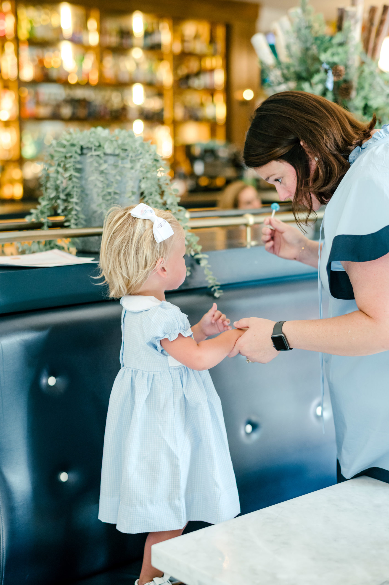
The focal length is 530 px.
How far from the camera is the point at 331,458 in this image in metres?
1.67

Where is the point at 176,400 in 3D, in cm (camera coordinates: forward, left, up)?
(115, 4, -23)

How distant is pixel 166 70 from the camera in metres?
5.53

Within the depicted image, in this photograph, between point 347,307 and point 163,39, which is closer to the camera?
point 347,307

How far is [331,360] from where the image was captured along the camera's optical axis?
1.15 metres

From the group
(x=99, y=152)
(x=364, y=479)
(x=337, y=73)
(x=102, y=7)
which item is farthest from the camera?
(x=102, y=7)

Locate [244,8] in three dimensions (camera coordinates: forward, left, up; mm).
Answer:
(5688, -538, 3025)

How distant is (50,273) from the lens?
1230 mm

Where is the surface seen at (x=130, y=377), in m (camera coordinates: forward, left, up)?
(1.16, 0.14, -0.18)

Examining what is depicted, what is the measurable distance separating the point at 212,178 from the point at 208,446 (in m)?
4.83

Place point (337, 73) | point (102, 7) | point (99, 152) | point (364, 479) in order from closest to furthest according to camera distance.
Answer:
point (364, 479)
point (99, 152)
point (337, 73)
point (102, 7)

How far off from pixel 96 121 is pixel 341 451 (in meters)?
4.70

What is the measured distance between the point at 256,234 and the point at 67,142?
0.90 m

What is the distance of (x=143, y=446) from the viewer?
114 centimetres

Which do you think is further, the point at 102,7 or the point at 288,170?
the point at 102,7

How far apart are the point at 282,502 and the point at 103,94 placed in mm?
4996

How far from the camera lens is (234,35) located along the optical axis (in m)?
5.73

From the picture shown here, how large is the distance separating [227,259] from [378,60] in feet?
4.09

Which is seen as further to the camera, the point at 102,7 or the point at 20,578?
the point at 102,7

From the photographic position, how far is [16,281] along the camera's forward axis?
1.18m

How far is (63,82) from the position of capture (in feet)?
16.2

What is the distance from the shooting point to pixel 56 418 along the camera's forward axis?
121 cm

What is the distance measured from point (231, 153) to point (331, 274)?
16.5 feet
